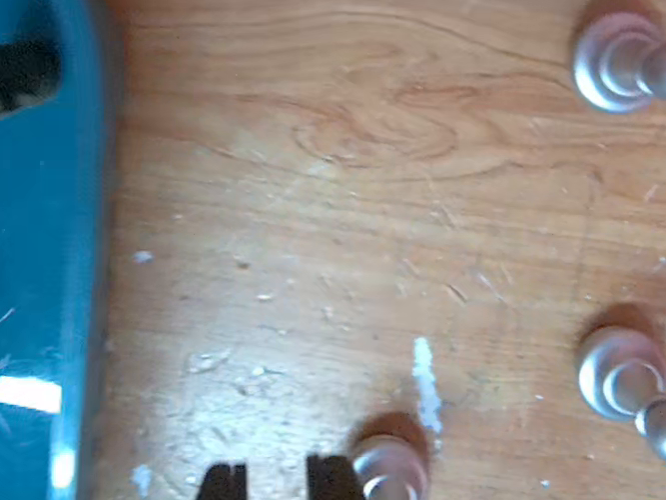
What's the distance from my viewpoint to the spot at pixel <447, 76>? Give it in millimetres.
186 mm
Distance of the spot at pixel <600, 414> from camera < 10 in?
Yes
